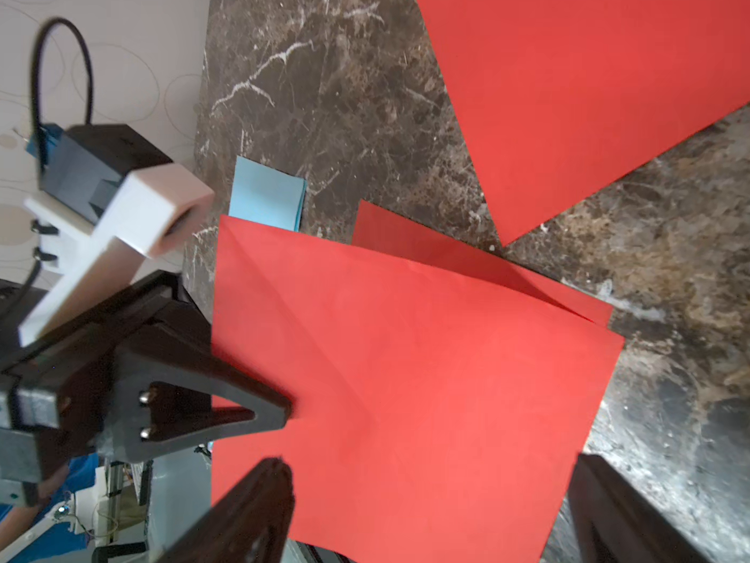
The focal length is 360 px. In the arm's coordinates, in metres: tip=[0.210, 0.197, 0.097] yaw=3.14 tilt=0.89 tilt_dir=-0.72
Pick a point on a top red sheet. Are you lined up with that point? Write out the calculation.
Top red sheet: at (598, 51)
Going straight down, the gripper lands at: (568, 404)
Error right in the picture ≈ 0.017 m
Error up in the picture ≈ 0.144 m
Picture right, in the arm's axes = (cos(yaw), sin(yaw)) = (cos(3.14), sin(3.14)) = (-1.000, 0.002)
Picture up, in the arm's axes = (-sin(yaw), cos(yaw)) = (-0.002, -1.000)
Move = error right × picture right + error up × picture up = 0.017 × (-1.000, 0.002) + 0.144 × (-0.002, -1.000) = (-0.017, -0.144) m
Target = tip + move = (0.210, 0.197) + (-0.017, -0.144) = (0.193, 0.053) m
Length of the move = √((-0.017)² + (-0.144)²) = 0.145 m
Lined up (within 0.02 m)? 0.145 ≥ 0.02, so no
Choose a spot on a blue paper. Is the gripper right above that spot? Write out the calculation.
Blue paper: at (266, 200)
Going straight down, the gripper lands at: (568, 404)
Error right in the picture ≈ -0.324 m
Error up in the picture ≈ 0.138 m
Picture right, in the arm's axes = (cos(yaw), sin(yaw)) = (cos(3.14), sin(3.14)) = (-1.000, 0.002)
Picture up, in the arm's axes = (-sin(yaw), cos(yaw)) = (-0.002, -1.000)
Move = error right × picture right + error up × picture up = -0.324 × (-1.000, 0.002) + 0.138 × (-0.002, -1.000) = (0.324, -0.139) m
Target = tip + move = (0.210, 0.197) + (0.324, -0.139) = (0.534, 0.058) m
Length of the move = √(0.324² + (-0.139)²) = 0.353 m
Lined up (within 0.02 m)? 0.353 ≥ 0.02, so no
